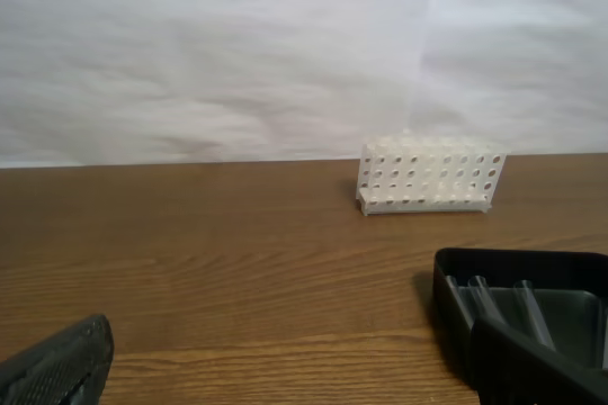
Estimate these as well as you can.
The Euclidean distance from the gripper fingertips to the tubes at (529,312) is 33.9 cm.
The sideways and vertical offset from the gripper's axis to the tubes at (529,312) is 21.5 cm right and 16.9 cm down.
